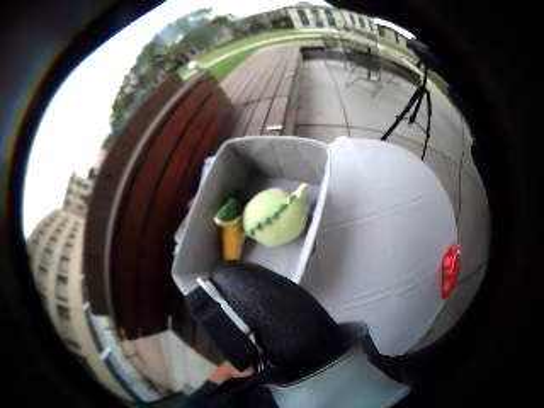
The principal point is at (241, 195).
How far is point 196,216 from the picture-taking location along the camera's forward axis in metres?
0.286

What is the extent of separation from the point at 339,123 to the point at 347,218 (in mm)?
1369

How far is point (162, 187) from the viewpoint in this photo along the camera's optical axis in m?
0.819

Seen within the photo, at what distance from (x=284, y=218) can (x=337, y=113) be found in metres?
1.682

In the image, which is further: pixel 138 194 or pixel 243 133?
pixel 243 133

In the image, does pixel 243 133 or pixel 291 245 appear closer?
pixel 291 245

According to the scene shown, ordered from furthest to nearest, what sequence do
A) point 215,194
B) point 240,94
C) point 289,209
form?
1. point 240,94
2. point 215,194
3. point 289,209

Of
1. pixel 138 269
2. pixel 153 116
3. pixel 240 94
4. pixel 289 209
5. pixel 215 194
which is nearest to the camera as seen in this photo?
pixel 289 209

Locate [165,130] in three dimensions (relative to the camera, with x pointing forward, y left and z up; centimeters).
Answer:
(82.6, 56.0, 48.4)

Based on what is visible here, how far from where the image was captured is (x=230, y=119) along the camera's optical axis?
1.249 metres

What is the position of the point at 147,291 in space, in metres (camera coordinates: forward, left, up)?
(0.652, 0.661, -0.676)

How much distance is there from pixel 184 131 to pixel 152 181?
46.5 cm

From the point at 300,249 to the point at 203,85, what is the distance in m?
1.519

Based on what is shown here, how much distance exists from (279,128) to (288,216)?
920mm

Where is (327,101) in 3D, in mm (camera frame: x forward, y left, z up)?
(1258, -1097, 1212)

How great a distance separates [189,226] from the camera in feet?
0.907

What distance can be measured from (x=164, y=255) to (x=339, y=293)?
0.982m

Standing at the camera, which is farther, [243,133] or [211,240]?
[243,133]

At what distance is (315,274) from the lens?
0.889 ft

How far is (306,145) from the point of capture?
21.5 centimetres

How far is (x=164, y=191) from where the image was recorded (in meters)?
0.827

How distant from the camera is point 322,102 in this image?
127.8 centimetres

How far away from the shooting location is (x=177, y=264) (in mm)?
259
